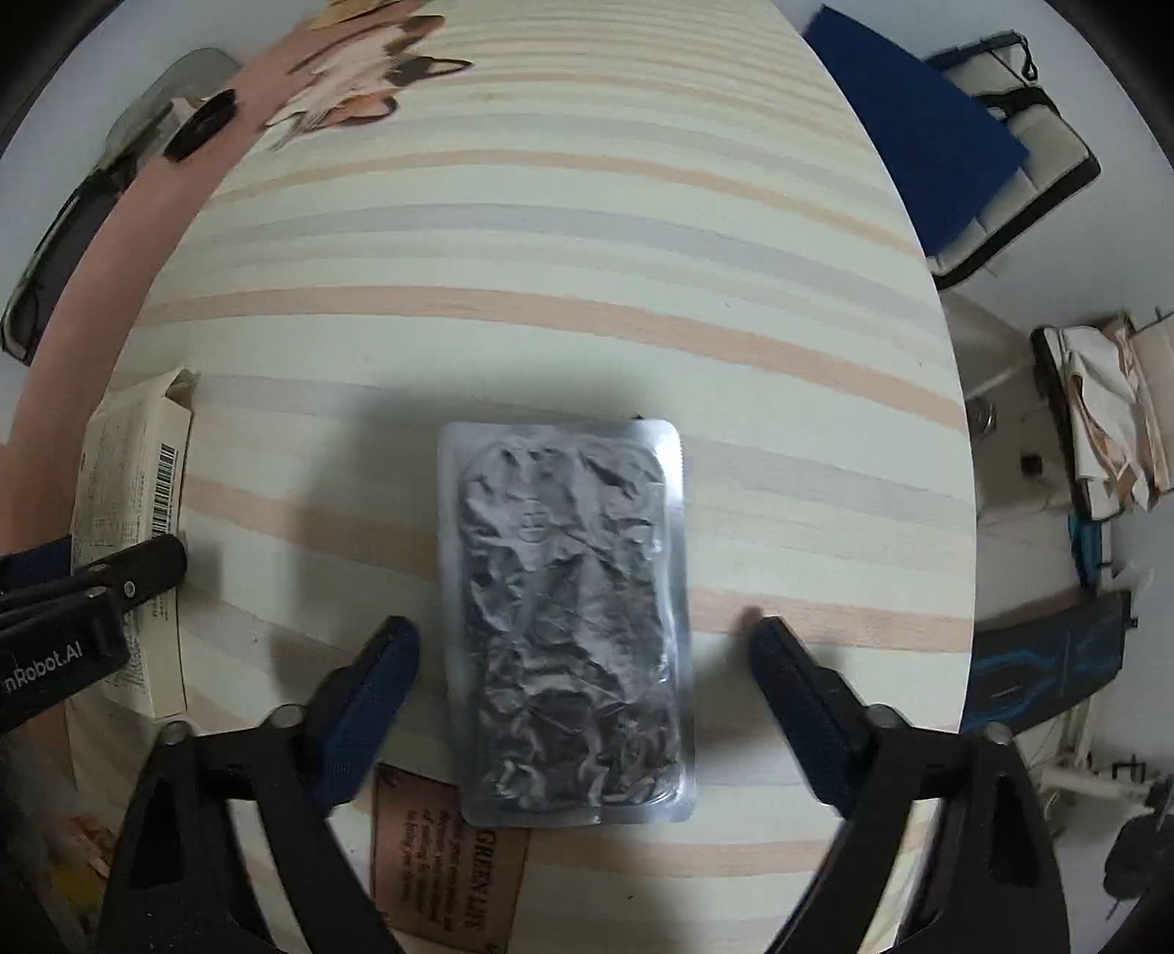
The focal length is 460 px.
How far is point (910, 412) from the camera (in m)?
0.116
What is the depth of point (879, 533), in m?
0.110
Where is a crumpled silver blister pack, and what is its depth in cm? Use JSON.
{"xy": [569, 624], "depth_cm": 9.6}
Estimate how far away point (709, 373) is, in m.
0.117
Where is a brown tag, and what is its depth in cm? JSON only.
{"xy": [441, 852], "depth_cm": 9.5}
